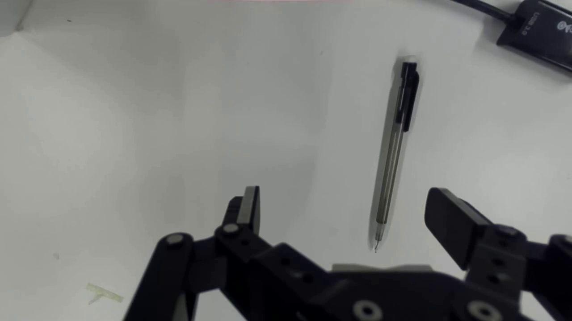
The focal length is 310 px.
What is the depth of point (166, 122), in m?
0.228
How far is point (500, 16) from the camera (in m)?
0.177
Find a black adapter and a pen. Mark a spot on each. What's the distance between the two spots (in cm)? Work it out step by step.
Black adapter: at (540, 38), depth: about 17.2 cm
Pen: at (393, 156), depth: about 21.7 cm
Difference across the image: about 9.4 cm
Depth difference = 21.7 - 17.2 = 4.5 cm
Distance = sqrt(difference across the image^2 + depth difference^2) = sqrt(9.4^2 + 4.5^2) = 10.4 cm
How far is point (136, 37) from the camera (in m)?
0.208
